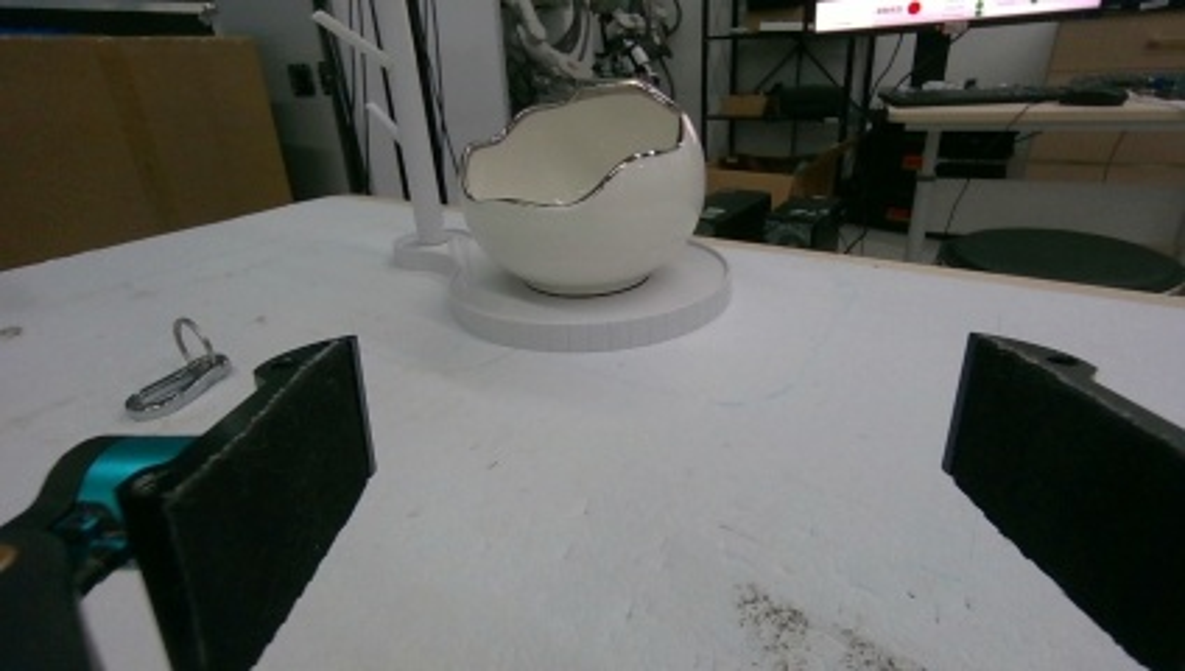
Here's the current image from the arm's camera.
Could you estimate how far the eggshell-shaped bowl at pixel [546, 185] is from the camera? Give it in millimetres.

366 mm.

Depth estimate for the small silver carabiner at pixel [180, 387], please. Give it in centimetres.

27.8 cm.

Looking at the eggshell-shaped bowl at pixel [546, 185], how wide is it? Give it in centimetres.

12.1 cm.

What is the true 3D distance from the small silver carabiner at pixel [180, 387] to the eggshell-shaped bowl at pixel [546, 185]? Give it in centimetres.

21.7 cm.

